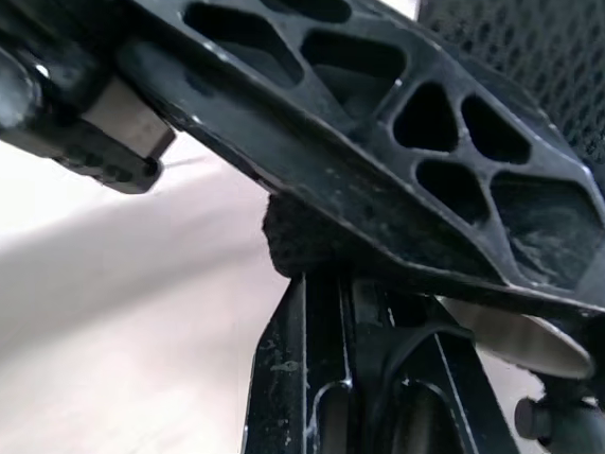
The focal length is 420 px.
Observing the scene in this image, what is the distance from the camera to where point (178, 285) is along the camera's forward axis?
16.1cm

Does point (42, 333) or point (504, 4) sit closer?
point (504, 4)

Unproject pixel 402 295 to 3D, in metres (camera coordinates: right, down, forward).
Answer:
(0.017, 0.012, 0.071)

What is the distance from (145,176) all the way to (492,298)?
0.061 m

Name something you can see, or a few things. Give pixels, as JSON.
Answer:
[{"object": "cord bead", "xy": [566, 428]}, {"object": "metal cup", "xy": [518, 339]}]

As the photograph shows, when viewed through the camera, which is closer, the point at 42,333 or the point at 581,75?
the point at 581,75

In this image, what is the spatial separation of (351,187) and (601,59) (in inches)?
2.40

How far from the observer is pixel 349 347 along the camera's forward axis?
0.206 feet

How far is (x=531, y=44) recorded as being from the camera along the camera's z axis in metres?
0.077

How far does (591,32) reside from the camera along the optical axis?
0.077 m

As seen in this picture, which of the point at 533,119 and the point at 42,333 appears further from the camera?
the point at 42,333

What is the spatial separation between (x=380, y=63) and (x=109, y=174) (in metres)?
0.046

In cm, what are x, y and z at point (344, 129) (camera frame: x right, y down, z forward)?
(0.5, -1.2, 5.4)

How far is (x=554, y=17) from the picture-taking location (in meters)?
0.075

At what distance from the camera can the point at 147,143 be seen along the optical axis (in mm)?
71

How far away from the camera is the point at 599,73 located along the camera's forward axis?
0.080m

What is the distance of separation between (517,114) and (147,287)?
0.141 meters

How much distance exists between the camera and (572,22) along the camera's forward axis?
7.6cm
